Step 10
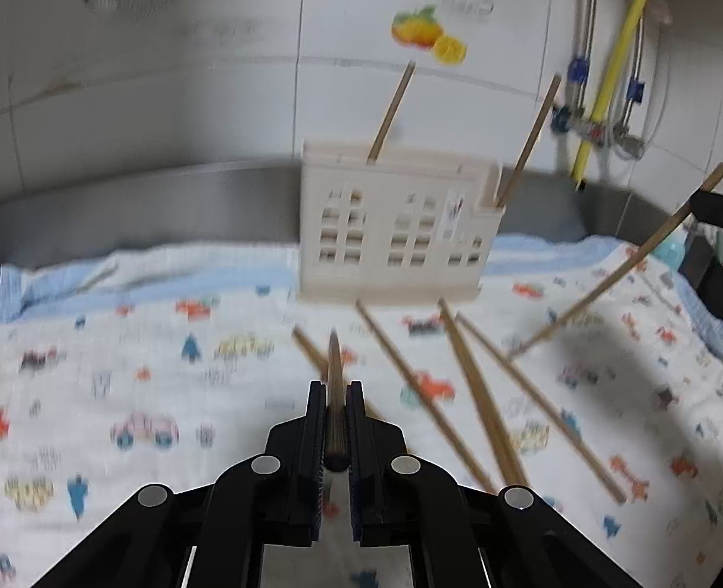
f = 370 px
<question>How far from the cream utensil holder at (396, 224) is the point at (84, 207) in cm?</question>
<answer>Approximately 32.4 cm</answer>
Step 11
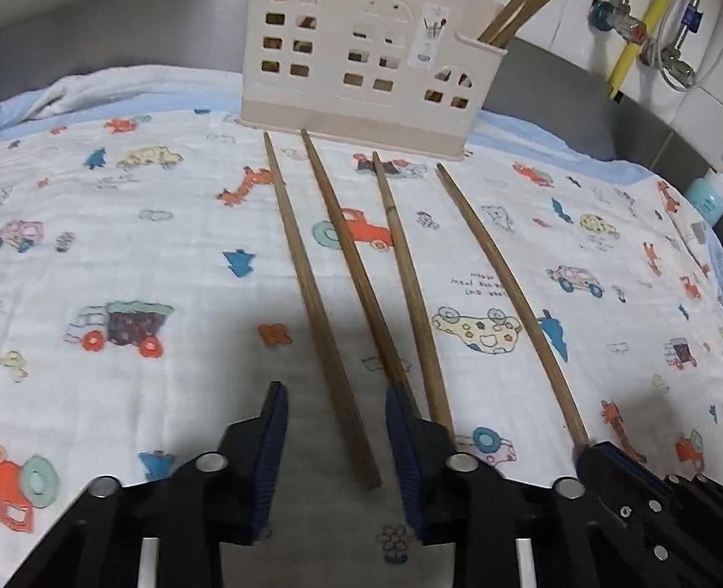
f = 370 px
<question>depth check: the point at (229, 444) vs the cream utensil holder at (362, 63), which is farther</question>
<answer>The cream utensil holder at (362, 63)</answer>
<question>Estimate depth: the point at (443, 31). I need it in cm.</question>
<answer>Approximately 20.1 cm</answer>
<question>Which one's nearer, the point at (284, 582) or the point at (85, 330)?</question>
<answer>The point at (284, 582)</answer>
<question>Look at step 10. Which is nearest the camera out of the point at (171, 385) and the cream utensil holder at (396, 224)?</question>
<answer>The point at (171, 385)</answer>
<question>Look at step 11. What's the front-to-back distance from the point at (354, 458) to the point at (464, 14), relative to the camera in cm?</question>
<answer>Approximately 6.1 cm</answer>
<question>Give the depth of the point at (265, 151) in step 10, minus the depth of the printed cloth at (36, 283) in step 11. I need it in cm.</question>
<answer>23.3 cm</answer>
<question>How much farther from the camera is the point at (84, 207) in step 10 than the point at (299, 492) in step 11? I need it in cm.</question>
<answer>18.2 cm</answer>
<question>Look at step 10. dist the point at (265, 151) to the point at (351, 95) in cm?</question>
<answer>Approximately 11.2 cm</answer>
